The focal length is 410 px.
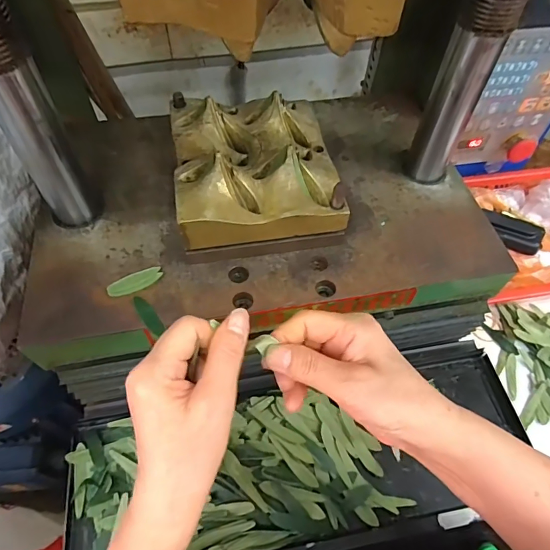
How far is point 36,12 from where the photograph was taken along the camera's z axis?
1.555ft

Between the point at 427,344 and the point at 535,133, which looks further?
the point at 535,133

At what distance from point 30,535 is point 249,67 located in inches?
36.92

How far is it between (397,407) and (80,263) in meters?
0.341

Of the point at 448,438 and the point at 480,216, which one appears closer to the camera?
the point at 448,438

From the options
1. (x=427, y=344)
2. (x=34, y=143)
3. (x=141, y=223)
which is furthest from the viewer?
(x=427, y=344)

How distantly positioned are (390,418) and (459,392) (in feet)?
1.014

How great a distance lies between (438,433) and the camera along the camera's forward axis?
0.241 m

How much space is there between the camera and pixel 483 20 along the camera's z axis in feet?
1.163

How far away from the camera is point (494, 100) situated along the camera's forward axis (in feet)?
1.786

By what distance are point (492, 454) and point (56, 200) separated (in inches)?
17.67

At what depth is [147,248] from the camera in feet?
1.439

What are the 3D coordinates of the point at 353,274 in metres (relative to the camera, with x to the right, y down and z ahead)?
(0.082, 0.000, 0.422)

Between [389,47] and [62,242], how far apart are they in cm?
51.1

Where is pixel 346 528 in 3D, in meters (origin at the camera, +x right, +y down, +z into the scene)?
(0.073, 0.259, 0.415)

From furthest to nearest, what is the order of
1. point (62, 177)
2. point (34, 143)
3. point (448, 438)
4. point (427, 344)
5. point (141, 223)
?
point (427, 344)
point (141, 223)
point (62, 177)
point (34, 143)
point (448, 438)

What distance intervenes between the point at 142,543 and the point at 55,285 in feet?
0.887

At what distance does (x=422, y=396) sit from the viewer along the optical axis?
0.243 metres

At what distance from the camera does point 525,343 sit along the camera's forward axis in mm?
562

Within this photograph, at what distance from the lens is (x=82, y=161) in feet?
1.626

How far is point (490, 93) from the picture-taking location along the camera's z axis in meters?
0.532

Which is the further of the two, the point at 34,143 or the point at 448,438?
the point at 34,143

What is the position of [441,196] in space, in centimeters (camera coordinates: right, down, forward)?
(19.9, -9.3, 48.6)
